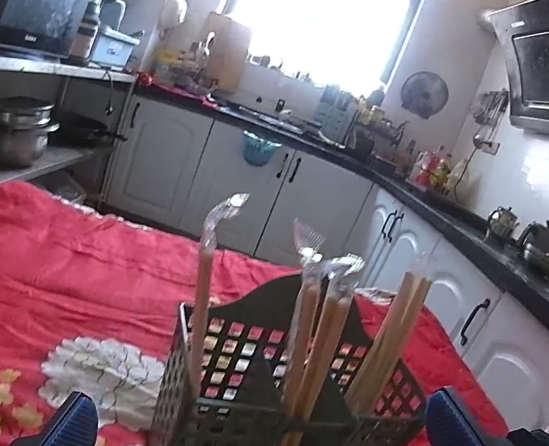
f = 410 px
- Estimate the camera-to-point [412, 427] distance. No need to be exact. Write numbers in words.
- Twenty-five centimetres
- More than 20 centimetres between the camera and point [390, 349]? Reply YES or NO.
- YES
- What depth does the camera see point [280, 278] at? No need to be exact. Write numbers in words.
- Twenty-six centimetres
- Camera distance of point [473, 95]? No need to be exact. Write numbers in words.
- Two hundred thirty-two centimetres
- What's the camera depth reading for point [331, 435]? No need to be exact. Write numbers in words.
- Twenty-three centimetres
